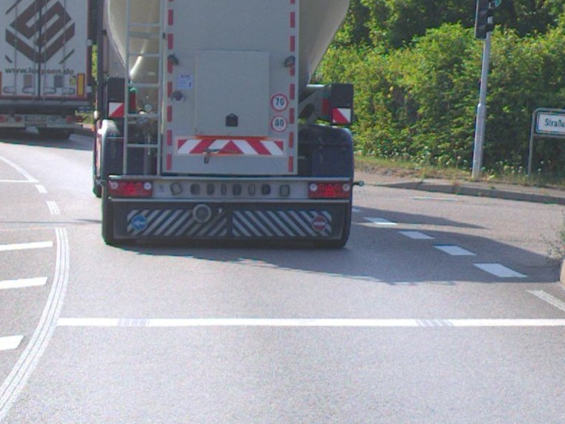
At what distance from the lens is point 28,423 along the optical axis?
38.6ft

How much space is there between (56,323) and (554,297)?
14.5 ft

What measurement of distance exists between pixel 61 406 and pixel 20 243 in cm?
1270

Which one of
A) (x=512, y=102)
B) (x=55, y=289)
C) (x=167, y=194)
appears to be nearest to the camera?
(x=55, y=289)

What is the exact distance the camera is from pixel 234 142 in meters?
24.5

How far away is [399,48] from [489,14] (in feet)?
10.2

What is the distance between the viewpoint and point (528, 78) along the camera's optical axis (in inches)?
1761

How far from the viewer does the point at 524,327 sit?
55.8 feet

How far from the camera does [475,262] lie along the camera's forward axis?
913 inches

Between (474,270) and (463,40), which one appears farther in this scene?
(463,40)

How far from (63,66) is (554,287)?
42244 mm

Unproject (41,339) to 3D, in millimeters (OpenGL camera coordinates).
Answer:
(-1500, -788, -15659)

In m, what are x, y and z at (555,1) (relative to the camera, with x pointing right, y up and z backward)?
(6.10, 4.68, -55.81)

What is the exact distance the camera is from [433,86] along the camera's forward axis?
47241mm

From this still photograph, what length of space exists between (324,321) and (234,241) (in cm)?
837

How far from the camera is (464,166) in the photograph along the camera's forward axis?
45202mm

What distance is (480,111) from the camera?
4583cm

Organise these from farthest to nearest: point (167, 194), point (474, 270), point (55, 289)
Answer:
point (167, 194), point (474, 270), point (55, 289)

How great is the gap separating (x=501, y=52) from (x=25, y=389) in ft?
108

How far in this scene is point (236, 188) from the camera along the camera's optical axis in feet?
80.3

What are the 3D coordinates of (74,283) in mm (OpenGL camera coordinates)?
(-1679, -570, -20364)

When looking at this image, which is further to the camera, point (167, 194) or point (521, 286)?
point (167, 194)

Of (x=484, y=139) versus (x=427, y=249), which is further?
(x=484, y=139)
